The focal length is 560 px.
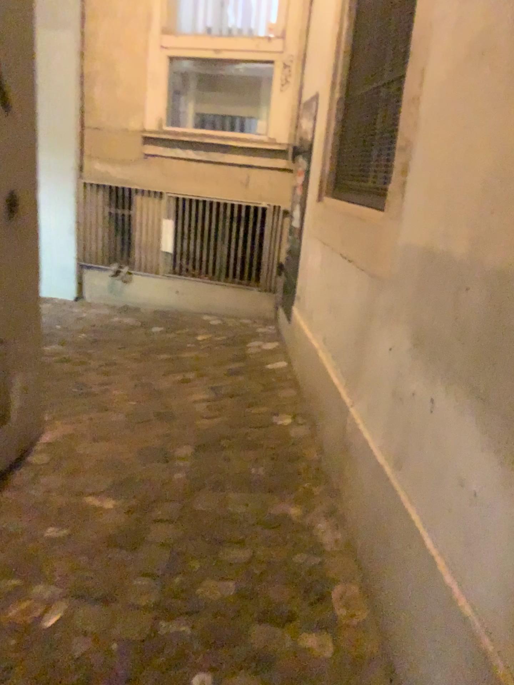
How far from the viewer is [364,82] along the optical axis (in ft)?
7.38

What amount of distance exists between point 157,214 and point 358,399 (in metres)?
2.69

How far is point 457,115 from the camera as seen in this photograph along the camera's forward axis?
1.17 meters

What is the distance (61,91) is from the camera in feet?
12.9

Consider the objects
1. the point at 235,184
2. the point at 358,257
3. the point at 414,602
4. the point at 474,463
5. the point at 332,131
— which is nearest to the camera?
the point at 474,463

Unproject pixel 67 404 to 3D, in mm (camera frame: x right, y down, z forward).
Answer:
(-828, 302, 2467)

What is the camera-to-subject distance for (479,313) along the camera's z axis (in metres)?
1.05

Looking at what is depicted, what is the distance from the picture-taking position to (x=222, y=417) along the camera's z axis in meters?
2.49

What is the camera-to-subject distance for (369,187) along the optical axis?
2.02m

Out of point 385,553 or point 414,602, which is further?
point 385,553

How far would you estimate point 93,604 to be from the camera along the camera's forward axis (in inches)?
57.2

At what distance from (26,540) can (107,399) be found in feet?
3.26

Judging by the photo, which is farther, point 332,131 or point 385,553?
point 332,131

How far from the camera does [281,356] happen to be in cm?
321

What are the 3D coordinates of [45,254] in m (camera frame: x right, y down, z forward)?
(-1.64, -0.63, 4.40)

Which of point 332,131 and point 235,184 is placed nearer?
point 332,131

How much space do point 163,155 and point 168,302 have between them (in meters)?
1.02

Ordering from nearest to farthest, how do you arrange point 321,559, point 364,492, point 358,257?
point 364,492 → point 321,559 → point 358,257

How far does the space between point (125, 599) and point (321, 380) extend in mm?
1062

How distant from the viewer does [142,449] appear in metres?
2.18

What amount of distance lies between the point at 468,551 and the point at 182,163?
11.0 feet

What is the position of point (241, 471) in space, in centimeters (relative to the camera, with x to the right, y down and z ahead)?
(-6, 50, 209)

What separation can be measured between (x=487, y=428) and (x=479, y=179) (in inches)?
18.5
